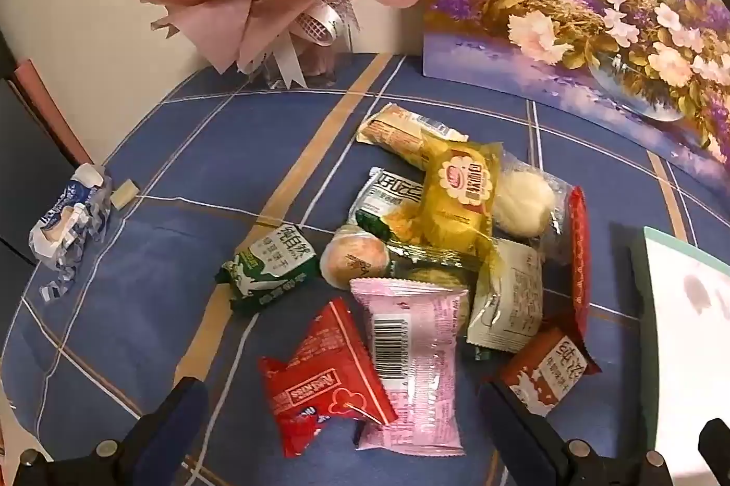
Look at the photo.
So how far away from us is the green biscuit packet located at (x=279, y=261) in this picture, in cm? Leave out the unit.
22.4
Can you estimate how long the green biscuit packet located at (x=279, y=261) is, in cm? Leave out the unit.
6.6
depth from camera for the pink packet located at (x=412, y=320)
Answer in cm. Leave out the unit.
16.1
depth of the brown-red biscuit packet located at (x=554, y=359)
Answer in cm. Leave out the unit.
15.7
Estimate how far from the lens the yellow packet located at (x=461, y=178) is. Answer in cm. Leave out the unit.
18.3
